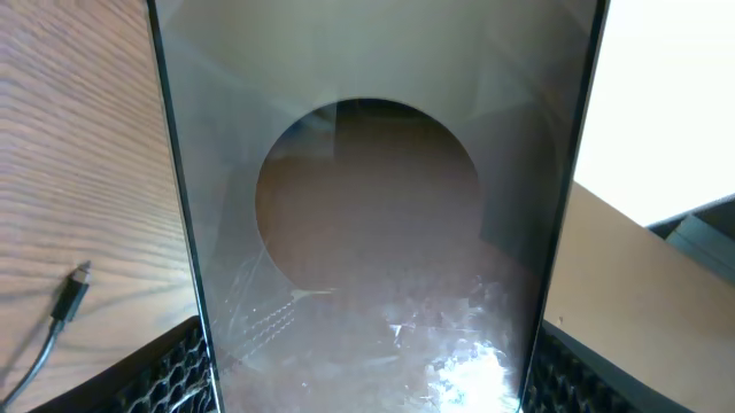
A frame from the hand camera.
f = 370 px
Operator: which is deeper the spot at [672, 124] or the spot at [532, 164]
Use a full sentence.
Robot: Looking at the spot at [672, 124] and the spot at [532, 164], the one further back is the spot at [672, 124].
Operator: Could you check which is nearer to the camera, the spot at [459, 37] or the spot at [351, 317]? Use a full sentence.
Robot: Between the spot at [459, 37] and the spot at [351, 317], the one more in the foreground is the spot at [459, 37].
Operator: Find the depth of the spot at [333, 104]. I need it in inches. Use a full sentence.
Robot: Seen from the camera, the spot at [333, 104] lies at a depth of 2.7 in.
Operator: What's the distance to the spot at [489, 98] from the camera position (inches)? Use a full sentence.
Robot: In this image, the depth of the spot at [489, 98] is roughly 2.7 in.
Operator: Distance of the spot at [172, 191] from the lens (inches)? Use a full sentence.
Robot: The spot at [172, 191] appears at a camera distance of 9.1 in.
